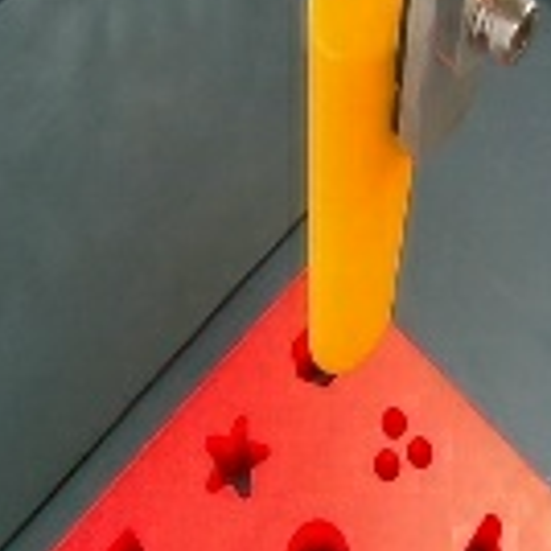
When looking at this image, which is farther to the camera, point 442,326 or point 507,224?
point 507,224

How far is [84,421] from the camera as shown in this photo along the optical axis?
44.1cm

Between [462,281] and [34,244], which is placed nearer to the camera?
[34,244]

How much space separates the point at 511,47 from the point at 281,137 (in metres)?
0.396

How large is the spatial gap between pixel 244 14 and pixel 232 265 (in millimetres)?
140

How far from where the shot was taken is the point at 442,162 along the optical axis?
526 mm

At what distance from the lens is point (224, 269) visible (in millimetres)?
480

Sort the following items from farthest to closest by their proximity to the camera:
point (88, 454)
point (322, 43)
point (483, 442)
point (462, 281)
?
point (462, 281)
point (88, 454)
point (483, 442)
point (322, 43)

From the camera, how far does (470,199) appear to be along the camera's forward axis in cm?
50.7

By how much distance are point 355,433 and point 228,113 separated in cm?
19.9

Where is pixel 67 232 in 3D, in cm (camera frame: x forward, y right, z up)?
(42.8, -13.2, 2.2)

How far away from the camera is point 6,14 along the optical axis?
0.402 m

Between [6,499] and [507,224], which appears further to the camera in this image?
[507,224]

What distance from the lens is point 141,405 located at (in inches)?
18.06

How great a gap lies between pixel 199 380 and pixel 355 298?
0.973ft

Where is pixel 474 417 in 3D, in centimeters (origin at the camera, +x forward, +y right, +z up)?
(37.9, 11.9, -6.3)

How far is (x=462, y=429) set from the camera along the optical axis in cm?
37.7

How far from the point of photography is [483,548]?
37.4 centimetres

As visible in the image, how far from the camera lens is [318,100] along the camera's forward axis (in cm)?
13.3

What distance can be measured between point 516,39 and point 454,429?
0.299 metres

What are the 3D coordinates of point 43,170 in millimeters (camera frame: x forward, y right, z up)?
(418, -145, 50)

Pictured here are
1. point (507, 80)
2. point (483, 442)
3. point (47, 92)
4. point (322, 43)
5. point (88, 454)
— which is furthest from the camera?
point (507, 80)

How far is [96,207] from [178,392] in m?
0.110
